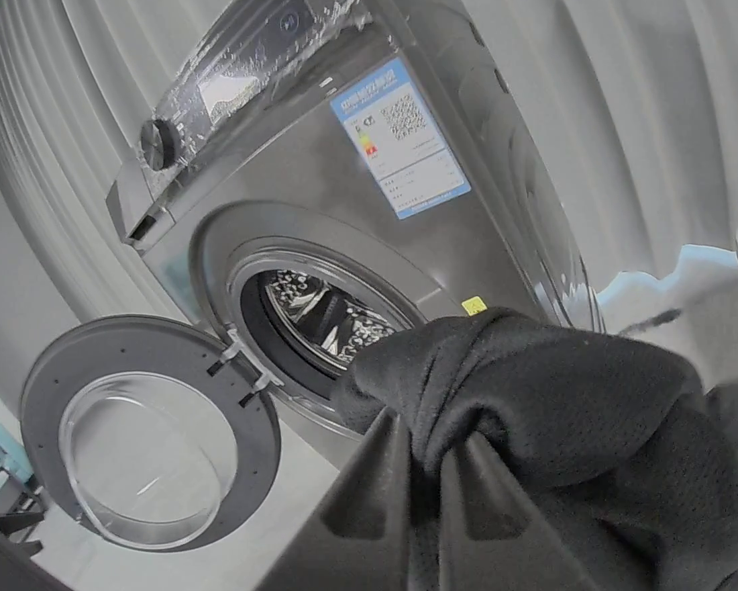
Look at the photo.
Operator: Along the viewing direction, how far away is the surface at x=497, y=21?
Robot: 21.8 in.
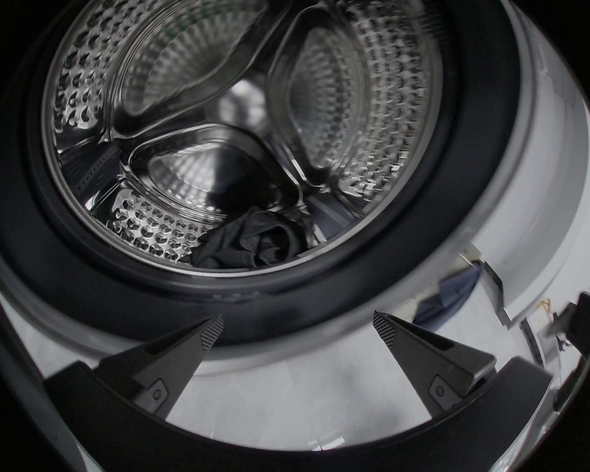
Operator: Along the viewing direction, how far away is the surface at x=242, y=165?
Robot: 11.7 in.
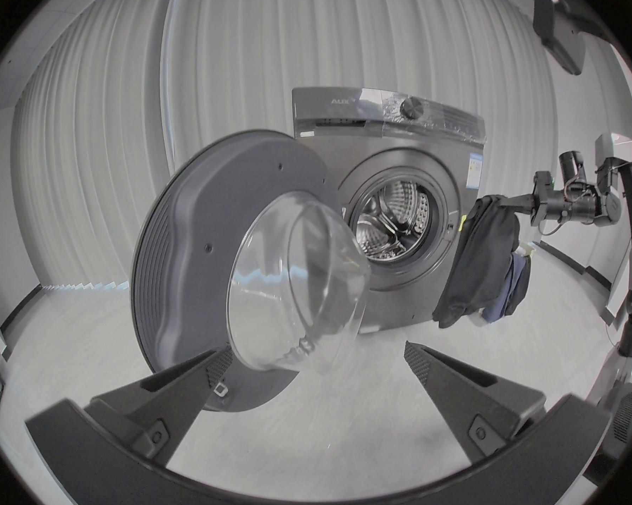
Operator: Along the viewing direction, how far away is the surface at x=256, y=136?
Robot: 7.0 in.
